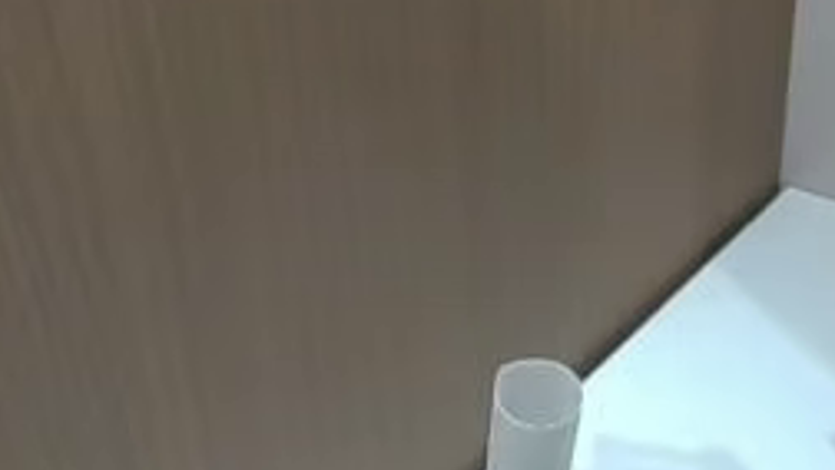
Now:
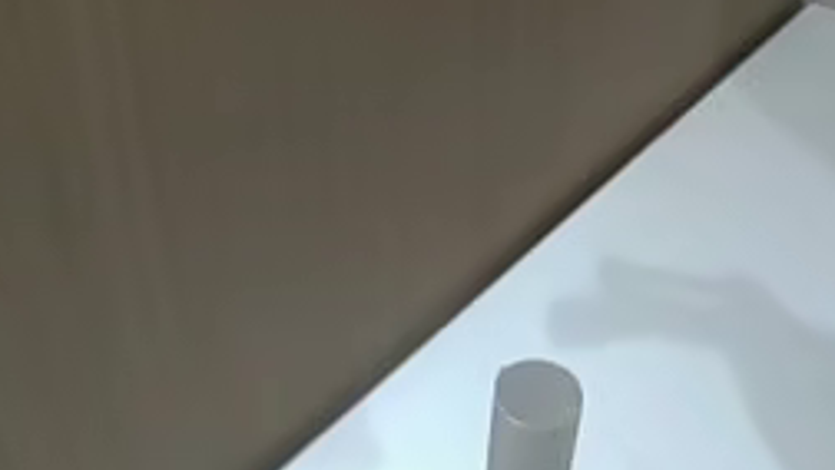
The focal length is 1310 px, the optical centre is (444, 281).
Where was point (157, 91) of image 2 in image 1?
[201, 331]
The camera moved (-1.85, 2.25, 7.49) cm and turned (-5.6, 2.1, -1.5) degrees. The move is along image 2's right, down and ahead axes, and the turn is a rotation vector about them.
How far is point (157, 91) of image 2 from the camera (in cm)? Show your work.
Same point in image 1: (201, 331)
Lens distortion: small
Corrected for the turn = (201, 331) rotated by (5.6, -2.1, 1.5) degrees = (151, 196)
Parallax in y = 196 − 91 = 105 px
Pixels from centre = 196 − 281 = -85 px
Depth = (focal length × move down − pixels from centre × move ahead) ÷ parallax = (1310 × 2.25 − (-85) × 7.49) ÷ 105 = (2947.5 − (-636.65)) ÷ 105 = 3584.15 ÷ 105 = 34.1 cm
